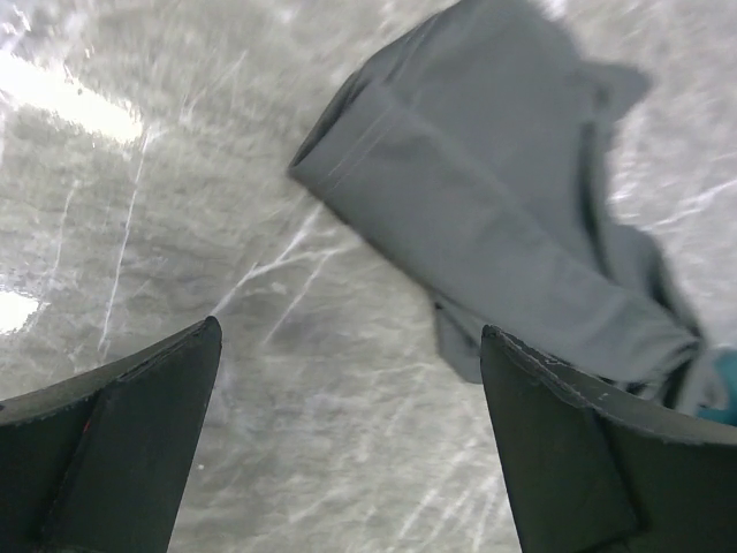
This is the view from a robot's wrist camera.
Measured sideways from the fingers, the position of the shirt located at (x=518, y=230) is 9.5 cm right.
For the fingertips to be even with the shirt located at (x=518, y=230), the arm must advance 11.3 cm.
